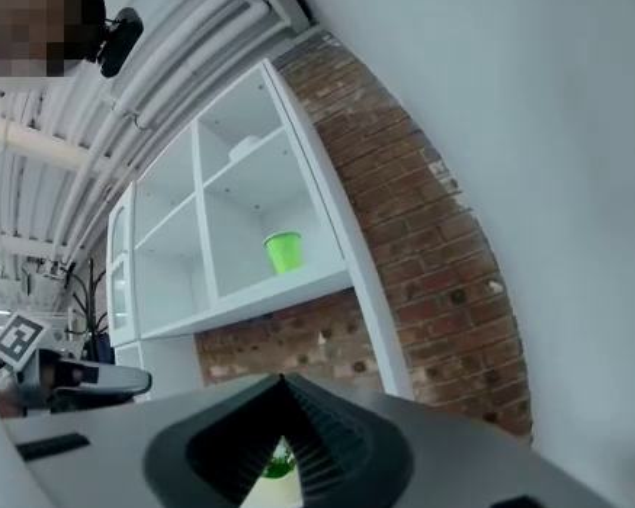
[INFO] pixel (x=233, y=228) or pixel (x=475, y=158) in front: Pixel (x=475, y=158).
